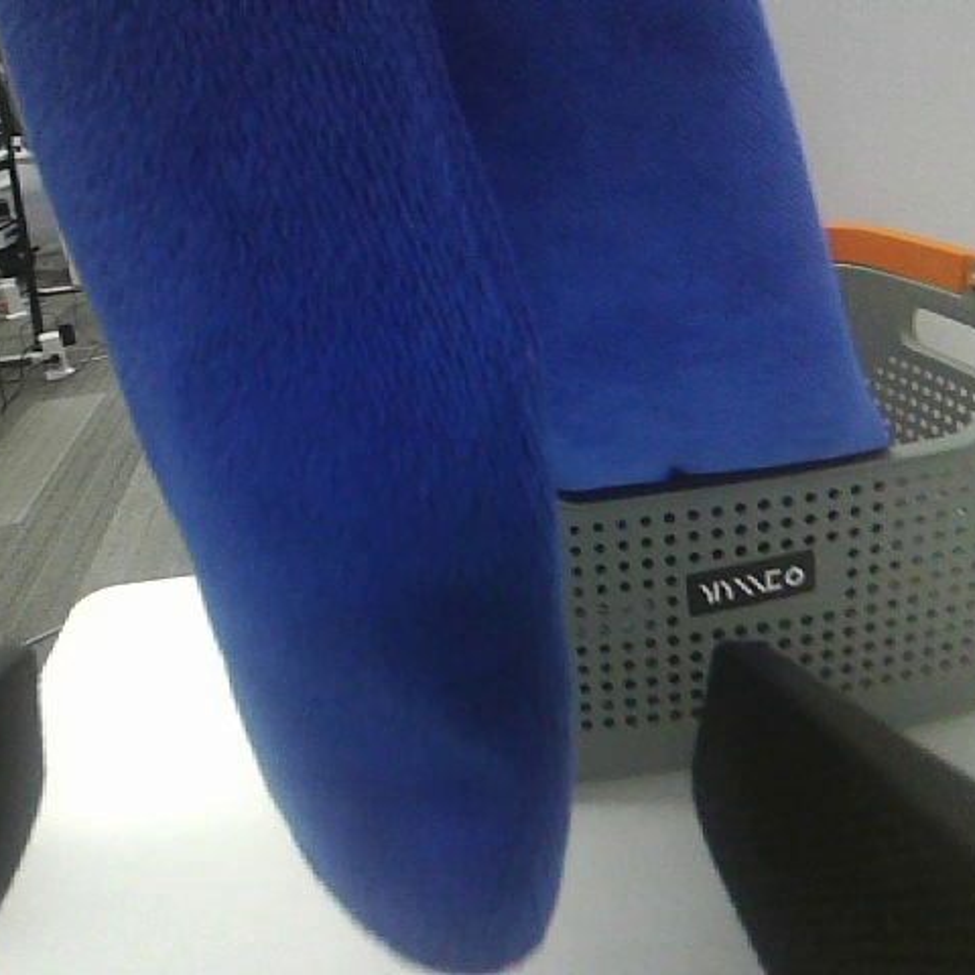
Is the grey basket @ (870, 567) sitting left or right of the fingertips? Right
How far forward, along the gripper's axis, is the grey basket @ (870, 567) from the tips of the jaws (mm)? 288 mm
